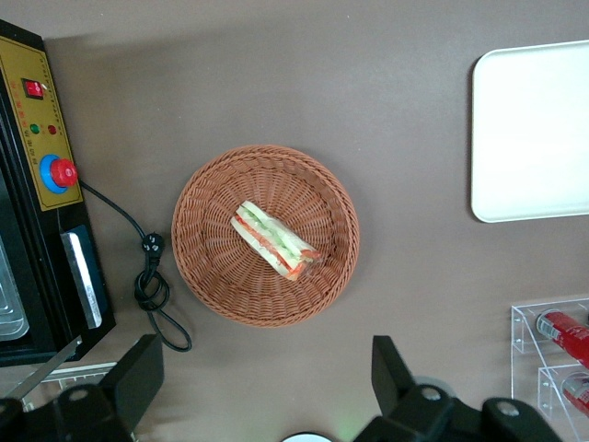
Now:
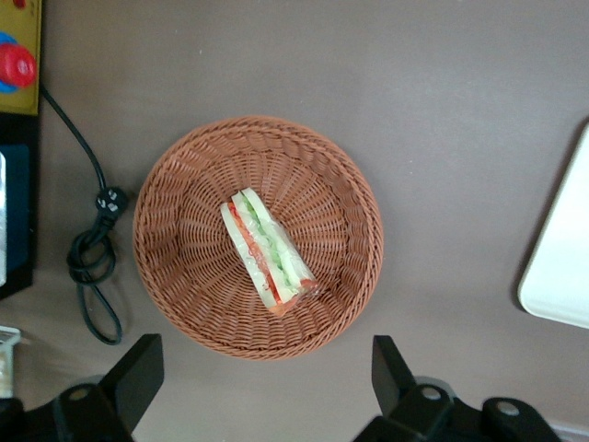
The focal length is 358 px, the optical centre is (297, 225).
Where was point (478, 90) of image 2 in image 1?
[385, 74]
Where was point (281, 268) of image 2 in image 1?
[284, 247]
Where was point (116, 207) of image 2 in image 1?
[157, 247]
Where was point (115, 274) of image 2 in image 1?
[171, 297]
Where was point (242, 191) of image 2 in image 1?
[242, 205]
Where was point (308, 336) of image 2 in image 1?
[325, 293]
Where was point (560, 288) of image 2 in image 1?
[502, 196]
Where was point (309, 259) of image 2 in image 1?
[307, 237]
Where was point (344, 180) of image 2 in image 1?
[310, 172]
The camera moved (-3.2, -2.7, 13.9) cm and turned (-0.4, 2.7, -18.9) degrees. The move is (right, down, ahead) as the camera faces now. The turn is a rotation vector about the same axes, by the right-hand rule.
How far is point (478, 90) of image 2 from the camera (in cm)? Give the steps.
Match in image 1: (385, 74)
Lens distortion: small
Corrected for the turn = (385, 74) rotated by (0.4, -2.7, 18.9) degrees = (412, 107)
Parallax in x = 412 − 478 = -66 px
Pixels from centre = 412 − 297 = 115 px
Depth = (focal length × move right − pixels from centre × move ahead) ÷ parallax = (358 × (-3.2) − 115 × 13.9) ÷ (-66) = (-1145.6 − 1598.5) ÷ (-66) = -2744.1 ÷ (-66) = 41.6 cm
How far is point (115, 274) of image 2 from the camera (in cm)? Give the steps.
Match in image 1: (171, 297)
Lens distortion: small
Corrected for the turn = (171, 297) rotated by (0.4, -2.7, 18.9) degrees = (136, 248)
Parallax in y = 248 − 274 = -26 px
Pixels from centre = 248 − 225 = 23 px
Depth = (focal length × move down − pixels from centre × move ahead) ÷ parallax = (358 × (-2.7) − 23 × 13.9) ÷ (-26) = (-966.6 − 319.7) ÷ (-26) = -1286.3 ÷ (-26) = 49.5 cm
